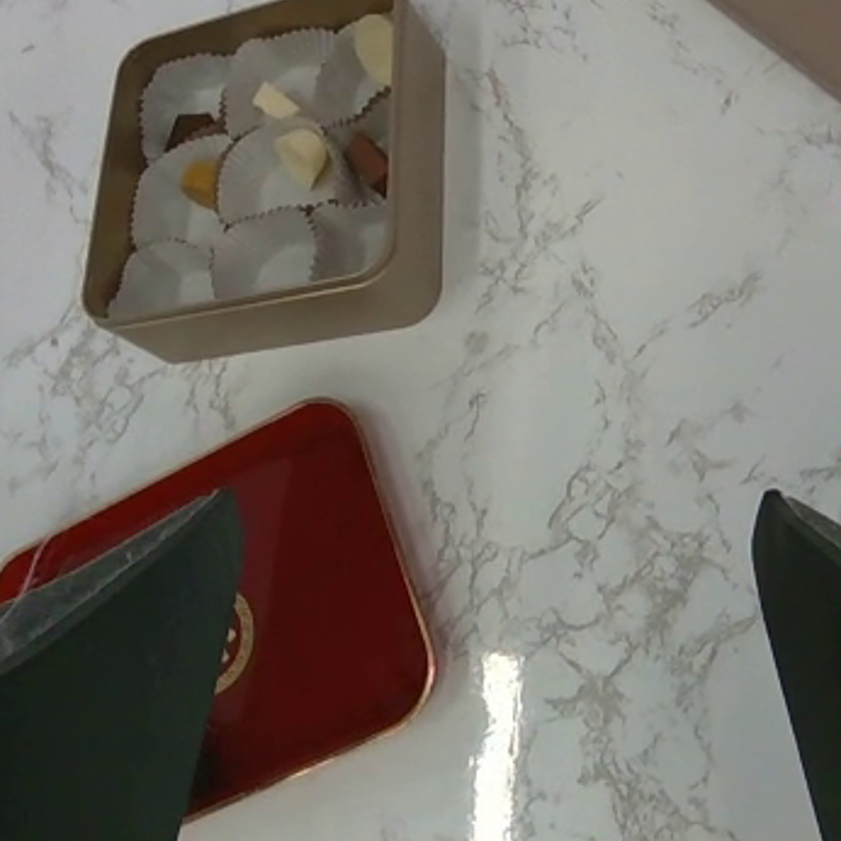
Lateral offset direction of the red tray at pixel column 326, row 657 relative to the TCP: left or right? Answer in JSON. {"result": "left"}
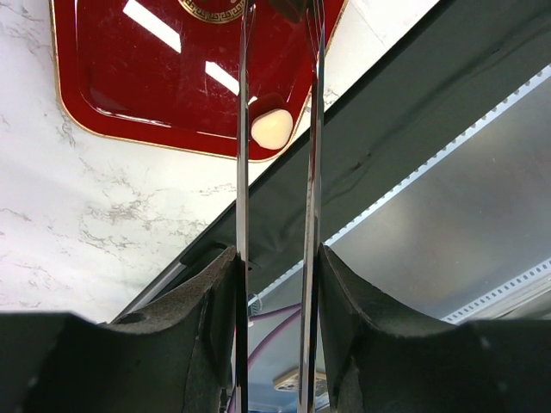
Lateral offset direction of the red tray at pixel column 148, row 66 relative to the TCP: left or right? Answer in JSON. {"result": "left"}
